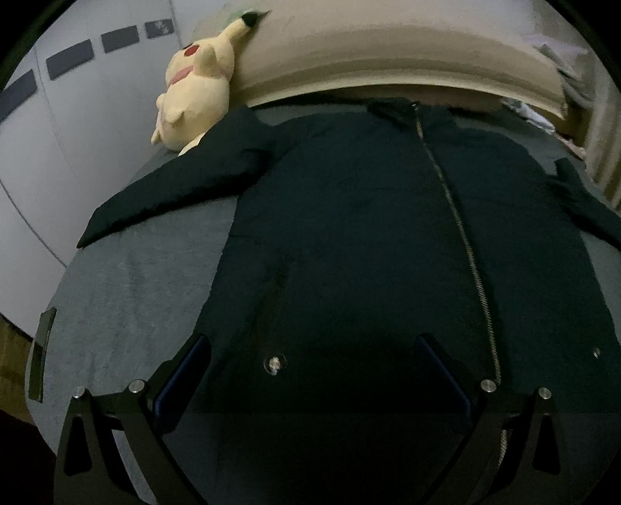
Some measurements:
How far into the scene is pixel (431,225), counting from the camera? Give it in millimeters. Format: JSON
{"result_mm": 201}
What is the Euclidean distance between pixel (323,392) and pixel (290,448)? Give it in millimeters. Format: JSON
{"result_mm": 39}
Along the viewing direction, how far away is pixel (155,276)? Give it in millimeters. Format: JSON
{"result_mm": 212}
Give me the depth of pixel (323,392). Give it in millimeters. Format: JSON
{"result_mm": 125}
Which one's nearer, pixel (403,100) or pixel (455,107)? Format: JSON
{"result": "pixel (403,100)"}
